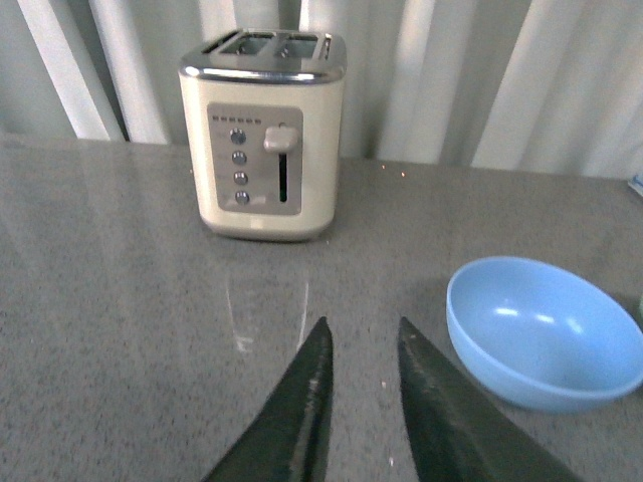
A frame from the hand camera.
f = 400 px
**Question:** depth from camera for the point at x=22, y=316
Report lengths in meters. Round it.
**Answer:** Maybe 0.34m.

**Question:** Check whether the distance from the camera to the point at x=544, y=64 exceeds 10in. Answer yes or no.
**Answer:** Yes

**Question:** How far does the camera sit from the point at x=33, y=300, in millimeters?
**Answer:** It's 355mm away.

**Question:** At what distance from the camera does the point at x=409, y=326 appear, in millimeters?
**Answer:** I'd say 96mm.

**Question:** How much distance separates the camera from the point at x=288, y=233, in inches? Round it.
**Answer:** 17in.

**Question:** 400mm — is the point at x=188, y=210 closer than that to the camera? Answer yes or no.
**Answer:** No

